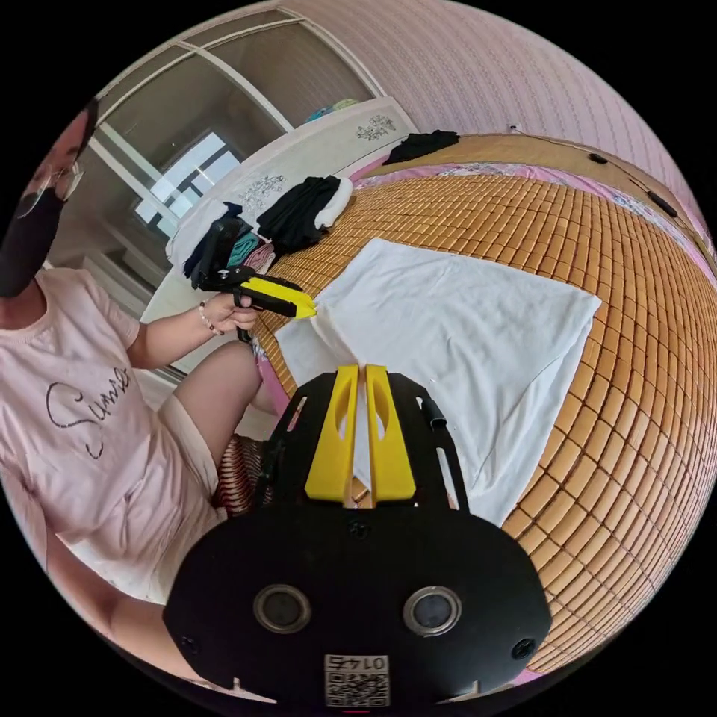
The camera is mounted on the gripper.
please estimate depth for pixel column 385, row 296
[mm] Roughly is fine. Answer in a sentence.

Along the camera's viewing axis, pixel column 385, row 296 is 359 millimetres out.

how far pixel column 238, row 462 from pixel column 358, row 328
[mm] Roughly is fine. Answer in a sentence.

Measured point to point, pixel column 238, row 462 and pixel column 358, row 328 are 437 millimetres apart.

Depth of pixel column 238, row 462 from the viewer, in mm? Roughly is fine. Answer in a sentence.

From the look of it, pixel column 238, row 462 is 443 millimetres from the camera.

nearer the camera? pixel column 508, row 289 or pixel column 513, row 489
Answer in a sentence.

Pixel column 508, row 289 and pixel column 513, row 489 differ in depth, and the closer of them is pixel column 513, row 489.

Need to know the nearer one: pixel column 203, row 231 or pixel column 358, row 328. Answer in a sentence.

Of pixel column 203, row 231 and pixel column 358, row 328, nearest the camera position is pixel column 358, row 328.

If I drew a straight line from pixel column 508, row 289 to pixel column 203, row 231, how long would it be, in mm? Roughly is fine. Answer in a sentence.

From pixel column 508, row 289 to pixel column 203, row 231 it is 948 millimetres.

